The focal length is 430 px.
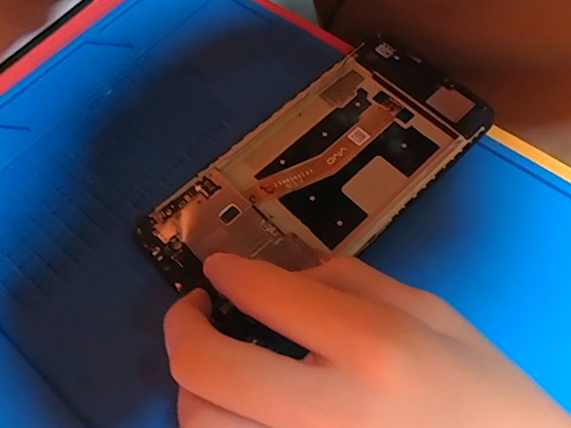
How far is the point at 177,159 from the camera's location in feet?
0.622

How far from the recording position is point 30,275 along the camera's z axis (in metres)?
0.170

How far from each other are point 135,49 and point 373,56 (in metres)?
0.119

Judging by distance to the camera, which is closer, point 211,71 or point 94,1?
point 211,71

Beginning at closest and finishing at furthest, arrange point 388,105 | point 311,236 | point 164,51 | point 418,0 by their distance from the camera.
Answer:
point 311,236
point 388,105
point 164,51
point 418,0

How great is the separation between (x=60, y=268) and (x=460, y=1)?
248 millimetres

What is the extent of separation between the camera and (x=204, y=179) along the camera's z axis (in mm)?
179

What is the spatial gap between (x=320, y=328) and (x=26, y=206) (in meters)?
0.144

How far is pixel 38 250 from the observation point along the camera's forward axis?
0.572 ft

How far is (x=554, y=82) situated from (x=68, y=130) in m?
0.261

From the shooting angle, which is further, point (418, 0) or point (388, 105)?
point (418, 0)

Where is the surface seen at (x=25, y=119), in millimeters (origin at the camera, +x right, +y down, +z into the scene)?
(-122, -44, 201)

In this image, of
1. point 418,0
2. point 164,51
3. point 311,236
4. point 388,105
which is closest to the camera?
point 311,236

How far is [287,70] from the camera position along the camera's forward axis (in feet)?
0.674

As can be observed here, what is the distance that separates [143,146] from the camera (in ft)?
0.634

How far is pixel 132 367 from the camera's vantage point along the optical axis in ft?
0.502

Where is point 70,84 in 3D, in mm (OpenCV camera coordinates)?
(-105, -63, 208)

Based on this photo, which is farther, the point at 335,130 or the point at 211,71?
the point at 211,71

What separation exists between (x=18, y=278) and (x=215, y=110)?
10.8cm

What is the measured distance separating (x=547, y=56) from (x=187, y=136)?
20.0cm

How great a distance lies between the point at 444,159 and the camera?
17.8 cm

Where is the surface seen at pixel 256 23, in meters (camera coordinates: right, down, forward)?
(-0.015, -0.099, 0.222)

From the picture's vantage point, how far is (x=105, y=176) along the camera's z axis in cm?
18.6
